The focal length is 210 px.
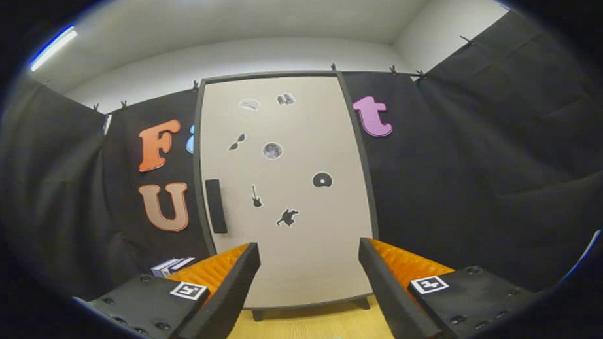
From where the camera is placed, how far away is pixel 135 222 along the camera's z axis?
2.839 ft

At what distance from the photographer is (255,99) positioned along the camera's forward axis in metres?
0.383

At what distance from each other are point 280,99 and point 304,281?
1.285ft

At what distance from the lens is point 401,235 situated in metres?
0.961

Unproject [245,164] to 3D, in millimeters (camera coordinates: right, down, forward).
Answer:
(-95, -10, 357)

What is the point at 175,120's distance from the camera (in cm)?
106.4

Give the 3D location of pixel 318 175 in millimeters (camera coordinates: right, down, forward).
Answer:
(30, 11, 372)

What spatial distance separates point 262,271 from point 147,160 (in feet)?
3.434

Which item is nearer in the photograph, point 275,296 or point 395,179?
point 275,296

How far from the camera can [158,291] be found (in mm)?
63

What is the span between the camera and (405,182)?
0.986 m

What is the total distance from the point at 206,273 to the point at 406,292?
0.331 ft

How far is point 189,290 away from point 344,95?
432 millimetres

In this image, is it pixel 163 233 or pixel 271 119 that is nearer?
pixel 271 119

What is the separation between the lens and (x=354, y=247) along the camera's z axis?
0.362m

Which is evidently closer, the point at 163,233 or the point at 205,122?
the point at 205,122

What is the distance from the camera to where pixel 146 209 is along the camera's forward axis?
0.879 meters
